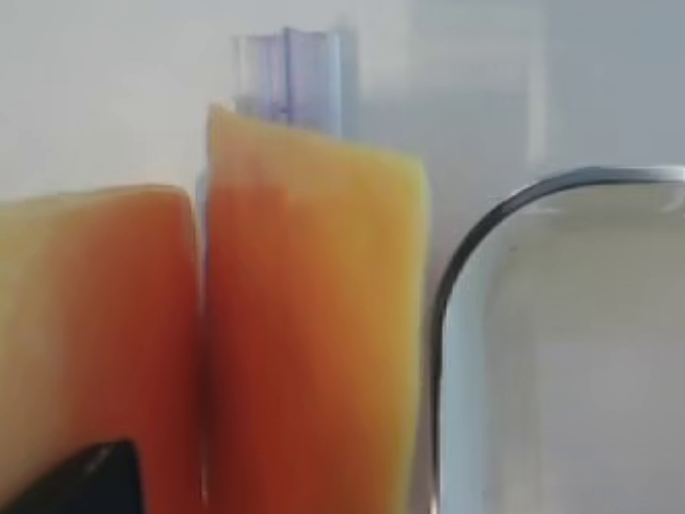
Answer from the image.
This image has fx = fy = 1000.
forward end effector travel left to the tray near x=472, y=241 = 8 cm
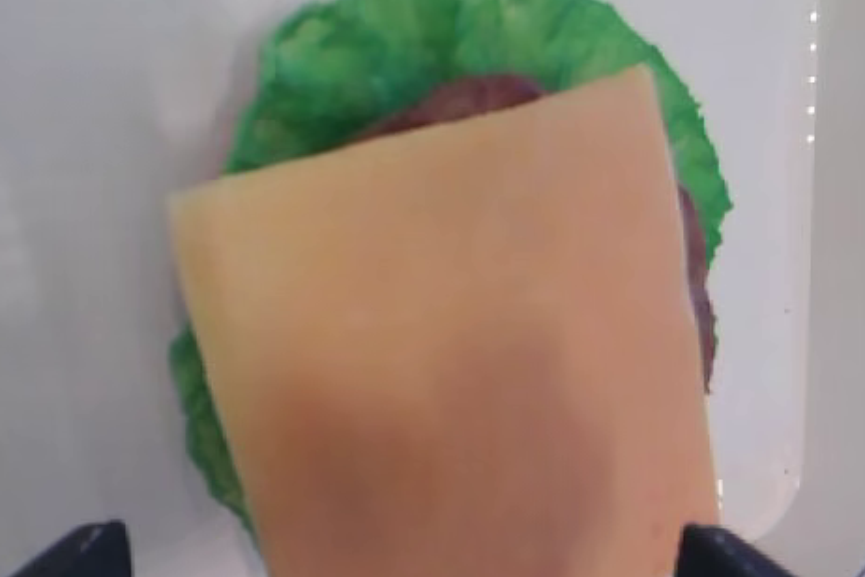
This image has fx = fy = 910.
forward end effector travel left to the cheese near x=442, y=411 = 2 cm
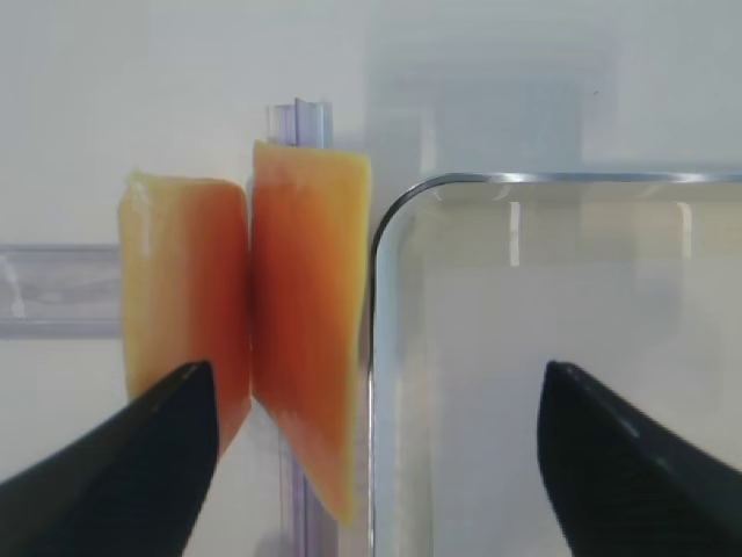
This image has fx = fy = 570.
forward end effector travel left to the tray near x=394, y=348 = 8 cm
